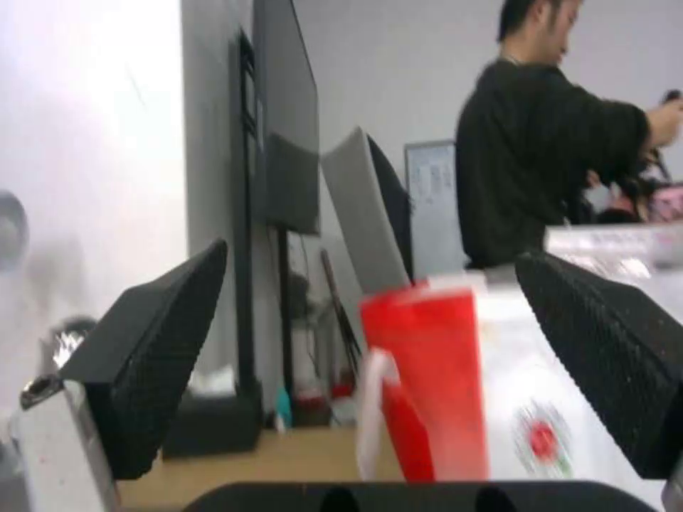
(1) What's the distance to the red-and-white takeout bag at pixel column 470, row 385 from the camera position? [mm] Just the number.
Solution: 282
(2) Depth ordering question: the point at column 139, row 251 in front of the point at column 329, row 468 relative to the camera?
Solution: No
(3) Next: the point at column 328, row 278 or the point at column 213, row 163, which is closer to the camera?
Solution: point at column 213, row 163
(4) Which sits closer to the camera, the point at column 407, row 142 or the point at column 264, row 173, in this frame?
Solution: point at column 264, row 173
(5) Along the viewing direction, how far away is the point at column 409, row 396? [mm] Just the number.
Solution: 317
(6) Compute the norm of the vector from the red-and-white takeout bag at pixel column 470, row 385 to the point at column 409, row 396. [mm] Just the number.
Solution: 58
(7) Now find how far the point at column 328, row 278 is from the point at column 139, row 251. [mm] Just the number.
Solution: 2097
